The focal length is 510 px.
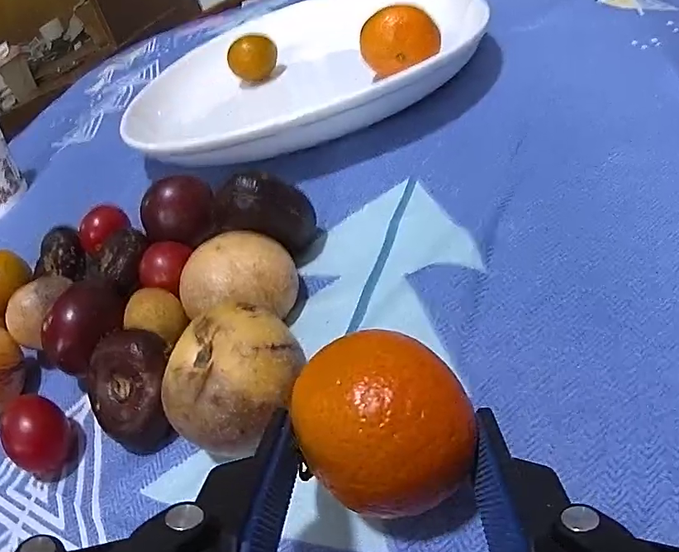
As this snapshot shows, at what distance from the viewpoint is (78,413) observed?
192 mm

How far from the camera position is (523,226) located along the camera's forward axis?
0.189 m

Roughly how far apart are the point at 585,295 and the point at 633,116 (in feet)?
0.420

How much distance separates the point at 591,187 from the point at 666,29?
214 millimetres

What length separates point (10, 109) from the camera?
1.179 m

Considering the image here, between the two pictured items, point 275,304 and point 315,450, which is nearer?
point 315,450

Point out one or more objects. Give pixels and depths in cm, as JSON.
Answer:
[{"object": "orange", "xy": [382, 423], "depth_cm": 9.7}]

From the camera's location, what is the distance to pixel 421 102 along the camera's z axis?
28.0cm

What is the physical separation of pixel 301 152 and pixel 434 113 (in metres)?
0.076

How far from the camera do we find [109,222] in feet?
0.811

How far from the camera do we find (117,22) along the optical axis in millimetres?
1121

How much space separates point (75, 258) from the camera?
24.7 centimetres

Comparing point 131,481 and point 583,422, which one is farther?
point 131,481

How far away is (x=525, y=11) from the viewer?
348mm

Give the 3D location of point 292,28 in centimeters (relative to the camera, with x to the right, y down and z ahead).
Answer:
(-4.5, -21.4, 40.4)

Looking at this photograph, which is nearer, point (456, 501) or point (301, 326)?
point (456, 501)

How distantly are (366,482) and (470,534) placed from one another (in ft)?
0.140

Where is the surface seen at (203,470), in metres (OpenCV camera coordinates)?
(-0.046, 0.064, 0.156)
